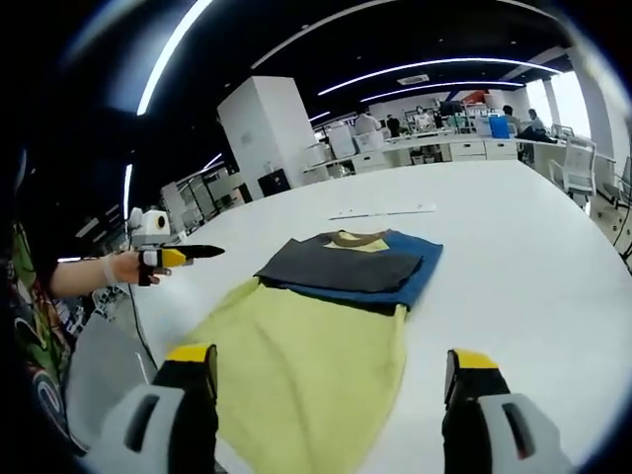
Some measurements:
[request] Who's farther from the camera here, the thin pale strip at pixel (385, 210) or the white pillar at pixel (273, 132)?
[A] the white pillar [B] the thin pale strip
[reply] [A]
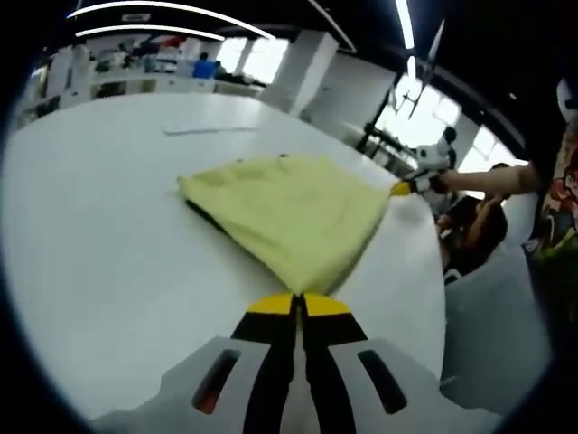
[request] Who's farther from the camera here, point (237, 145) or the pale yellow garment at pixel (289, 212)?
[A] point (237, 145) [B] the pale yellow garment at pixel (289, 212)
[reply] [A]
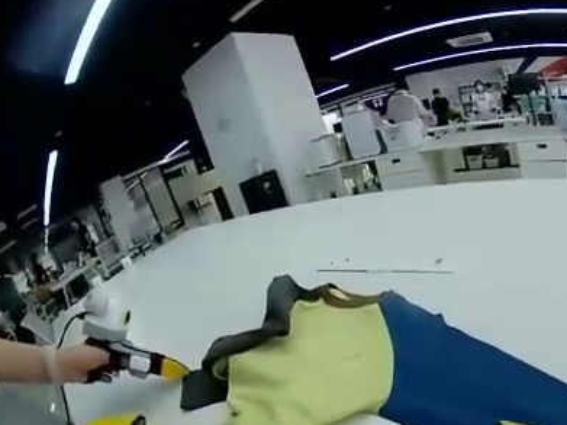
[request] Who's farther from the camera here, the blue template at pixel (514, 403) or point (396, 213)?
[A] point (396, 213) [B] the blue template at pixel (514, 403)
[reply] [A]
